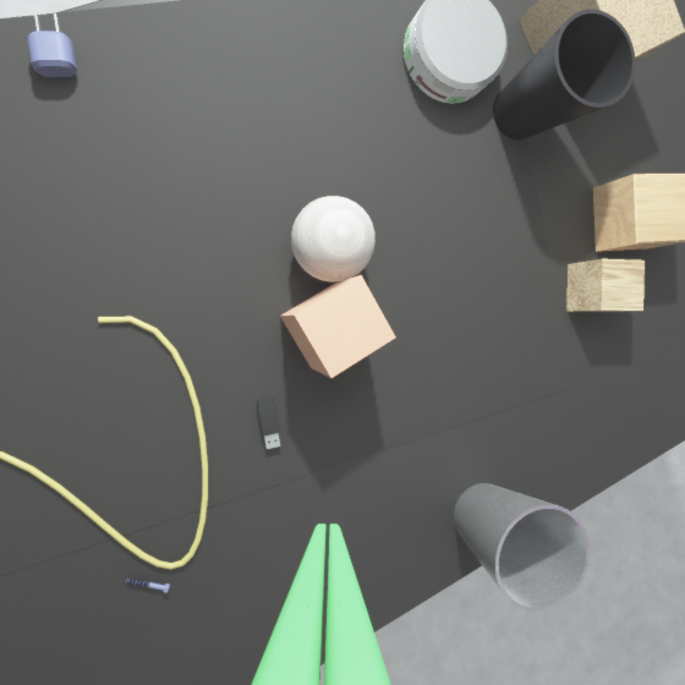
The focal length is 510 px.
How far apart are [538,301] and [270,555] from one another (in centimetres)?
34.0

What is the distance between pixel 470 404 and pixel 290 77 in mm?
328

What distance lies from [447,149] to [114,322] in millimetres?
322

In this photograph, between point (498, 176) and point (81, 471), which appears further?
point (498, 176)

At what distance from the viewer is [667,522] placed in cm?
143.6

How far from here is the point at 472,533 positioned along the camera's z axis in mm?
428

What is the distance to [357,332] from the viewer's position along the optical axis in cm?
36.4

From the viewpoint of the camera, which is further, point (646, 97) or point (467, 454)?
point (646, 97)

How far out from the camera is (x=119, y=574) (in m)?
0.405

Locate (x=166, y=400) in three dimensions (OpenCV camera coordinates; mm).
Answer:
(-142, 47, 408)

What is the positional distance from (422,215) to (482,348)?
13.5 cm

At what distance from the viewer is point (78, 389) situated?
39.2cm

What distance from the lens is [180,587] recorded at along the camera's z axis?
1.370 feet

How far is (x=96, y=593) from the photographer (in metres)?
0.402

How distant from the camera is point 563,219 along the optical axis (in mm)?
492

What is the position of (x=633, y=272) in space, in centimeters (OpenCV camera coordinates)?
(26.4, -6.4, 46.0)

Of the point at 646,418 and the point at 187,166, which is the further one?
the point at 646,418
